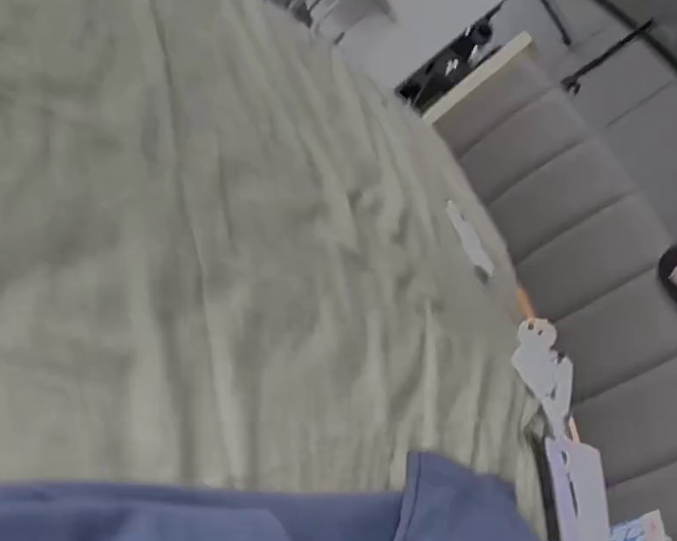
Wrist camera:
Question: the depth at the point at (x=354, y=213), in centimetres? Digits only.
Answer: 47.4

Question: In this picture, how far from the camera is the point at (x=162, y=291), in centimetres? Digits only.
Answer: 21.9

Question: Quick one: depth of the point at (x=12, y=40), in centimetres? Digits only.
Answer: 25.4

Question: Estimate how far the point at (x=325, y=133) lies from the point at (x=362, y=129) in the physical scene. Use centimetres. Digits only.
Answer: 15.6

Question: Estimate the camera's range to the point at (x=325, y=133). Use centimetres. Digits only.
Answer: 56.2

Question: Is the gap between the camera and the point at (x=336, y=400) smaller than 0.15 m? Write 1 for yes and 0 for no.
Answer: 0

